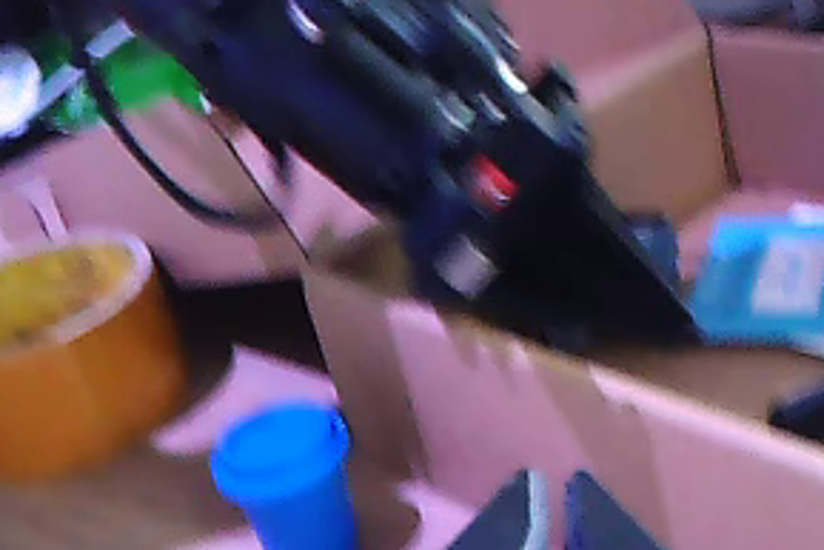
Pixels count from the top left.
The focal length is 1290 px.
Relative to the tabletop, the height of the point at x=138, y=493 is 0.0 cm.
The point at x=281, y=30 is 15.3 cm above the tabletop.
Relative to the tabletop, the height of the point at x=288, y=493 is 3.6 cm.
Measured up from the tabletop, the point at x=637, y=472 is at 4.7 cm.
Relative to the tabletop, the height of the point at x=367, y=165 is 11.7 cm.
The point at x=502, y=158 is 11.5 cm above the tabletop.
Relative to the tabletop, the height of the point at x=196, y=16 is 16.1 cm.
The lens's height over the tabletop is 24.1 cm.
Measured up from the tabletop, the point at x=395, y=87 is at 13.4 cm.
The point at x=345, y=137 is 12.5 cm above the tabletop.
